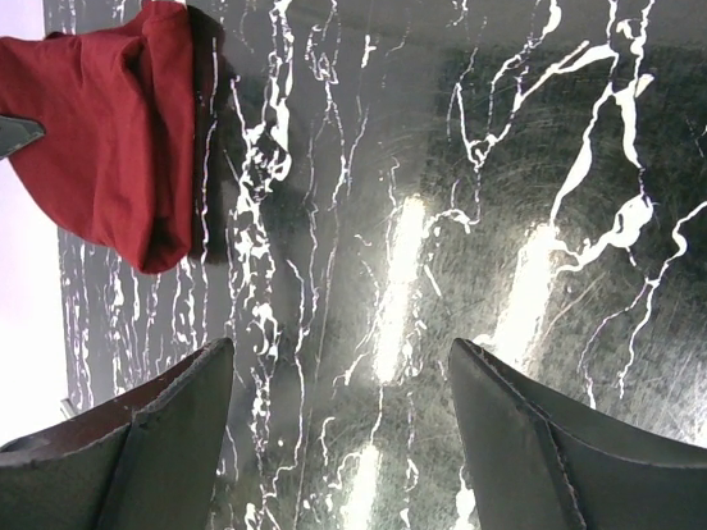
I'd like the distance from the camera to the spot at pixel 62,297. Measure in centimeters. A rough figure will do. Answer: 77 cm
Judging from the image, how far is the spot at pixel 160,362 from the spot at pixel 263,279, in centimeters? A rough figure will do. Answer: 23 cm
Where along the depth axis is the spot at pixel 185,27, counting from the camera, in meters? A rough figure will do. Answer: 0.39 m
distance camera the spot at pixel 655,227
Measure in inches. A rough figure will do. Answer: 7 in
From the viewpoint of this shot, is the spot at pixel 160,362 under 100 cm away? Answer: yes
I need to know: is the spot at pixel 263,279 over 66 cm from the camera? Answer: no
